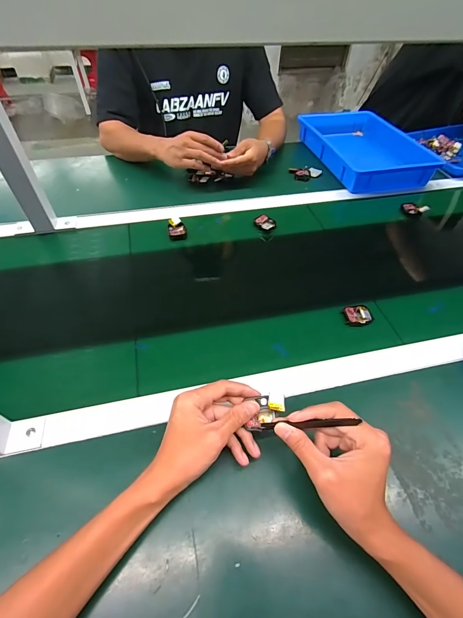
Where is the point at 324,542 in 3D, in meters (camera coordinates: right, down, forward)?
(0.097, 0.243, 0.316)

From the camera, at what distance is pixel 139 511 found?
286mm

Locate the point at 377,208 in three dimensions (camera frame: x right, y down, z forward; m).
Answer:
(0.344, -0.237, 0.714)

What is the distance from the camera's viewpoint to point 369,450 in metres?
0.281

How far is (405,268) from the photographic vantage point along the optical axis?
1.221m

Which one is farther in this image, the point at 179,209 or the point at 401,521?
the point at 179,209

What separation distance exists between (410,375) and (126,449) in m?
0.399

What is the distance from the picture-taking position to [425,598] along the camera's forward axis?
0.259 meters

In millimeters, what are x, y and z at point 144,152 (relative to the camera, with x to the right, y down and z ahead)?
(-214, -383, 744)

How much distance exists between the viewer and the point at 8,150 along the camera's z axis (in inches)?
19.83

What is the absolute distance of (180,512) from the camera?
32.9 cm

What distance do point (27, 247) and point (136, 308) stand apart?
0.532m

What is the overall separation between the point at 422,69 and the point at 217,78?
2.088 feet

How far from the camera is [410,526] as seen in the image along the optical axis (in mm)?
328

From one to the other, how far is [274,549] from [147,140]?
0.810 metres

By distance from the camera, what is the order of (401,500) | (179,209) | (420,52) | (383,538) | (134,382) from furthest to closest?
1. (420,52)
2. (179,209)
3. (134,382)
4. (401,500)
5. (383,538)

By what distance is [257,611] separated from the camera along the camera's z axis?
285 mm

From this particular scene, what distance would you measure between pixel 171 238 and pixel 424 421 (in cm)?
52.4

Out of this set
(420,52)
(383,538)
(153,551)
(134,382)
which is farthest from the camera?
(420,52)

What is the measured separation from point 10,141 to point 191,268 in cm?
75.2

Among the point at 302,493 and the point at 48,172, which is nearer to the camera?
the point at 302,493

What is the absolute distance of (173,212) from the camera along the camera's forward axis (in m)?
0.650

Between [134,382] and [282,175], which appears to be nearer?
[134,382]
